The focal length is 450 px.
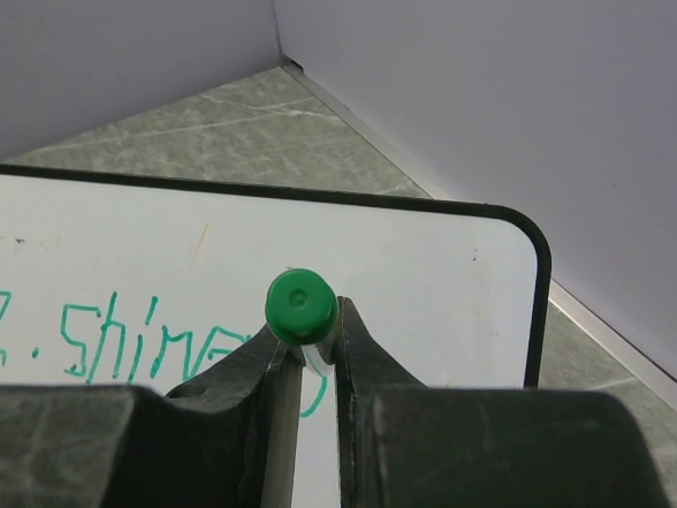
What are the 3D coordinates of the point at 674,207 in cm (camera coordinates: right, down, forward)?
(23.0, -3.2, 30.8)

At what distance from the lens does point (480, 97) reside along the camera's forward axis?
16.36 inches

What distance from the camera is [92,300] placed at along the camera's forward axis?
233mm

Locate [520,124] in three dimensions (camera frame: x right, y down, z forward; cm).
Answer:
(15.8, -11.1, 39.0)

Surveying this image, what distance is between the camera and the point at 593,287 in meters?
0.40

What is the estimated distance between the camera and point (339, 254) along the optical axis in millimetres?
212

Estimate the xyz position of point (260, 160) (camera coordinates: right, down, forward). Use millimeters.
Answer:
(-96, -115, 558)

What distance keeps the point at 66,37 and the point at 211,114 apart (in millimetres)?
202

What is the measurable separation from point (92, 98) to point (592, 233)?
25.79 inches

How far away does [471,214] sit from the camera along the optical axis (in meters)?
0.20

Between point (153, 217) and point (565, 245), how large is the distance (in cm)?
34.7

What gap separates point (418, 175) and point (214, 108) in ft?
1.03

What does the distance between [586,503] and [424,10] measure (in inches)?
18.71

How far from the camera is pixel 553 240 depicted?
16.38 inches

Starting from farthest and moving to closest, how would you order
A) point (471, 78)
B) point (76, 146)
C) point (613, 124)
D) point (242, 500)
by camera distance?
point (76, 146), point (471, 78), point (613, 124), point (242, 500)

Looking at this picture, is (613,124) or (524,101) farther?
(524,101)

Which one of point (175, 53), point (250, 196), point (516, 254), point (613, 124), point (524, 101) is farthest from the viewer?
point (175, 53)

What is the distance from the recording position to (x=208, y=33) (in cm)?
67.1

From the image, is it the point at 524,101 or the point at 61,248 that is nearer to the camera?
the point at 61,248

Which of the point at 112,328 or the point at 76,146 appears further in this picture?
the point at 76,146

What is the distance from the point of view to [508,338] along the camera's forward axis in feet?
0.65

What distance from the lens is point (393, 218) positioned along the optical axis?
208mm
